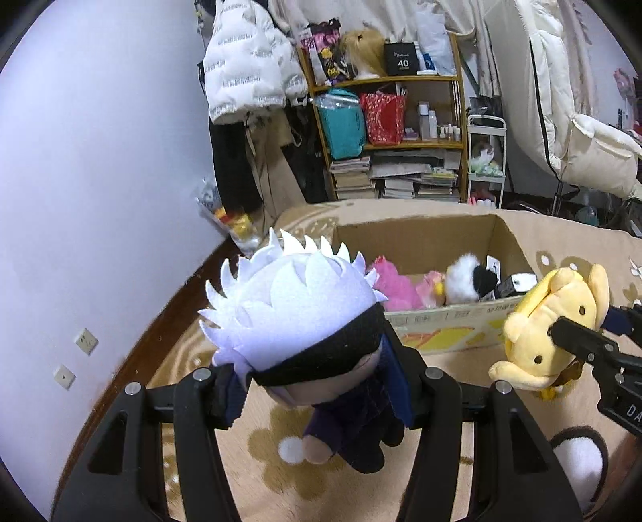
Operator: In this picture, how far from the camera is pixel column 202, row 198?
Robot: around 107.3 cm
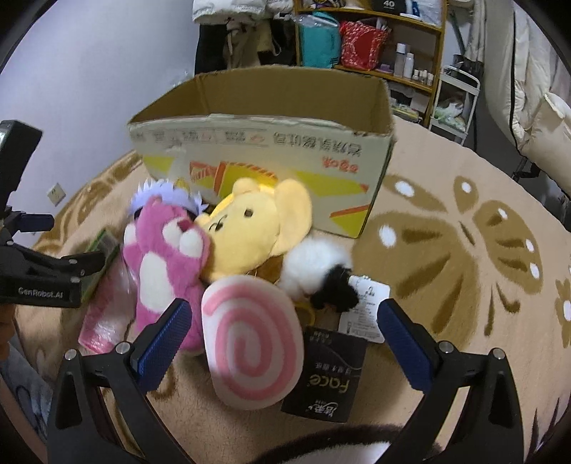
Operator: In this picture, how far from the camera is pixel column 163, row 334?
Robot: around 7.3 cm
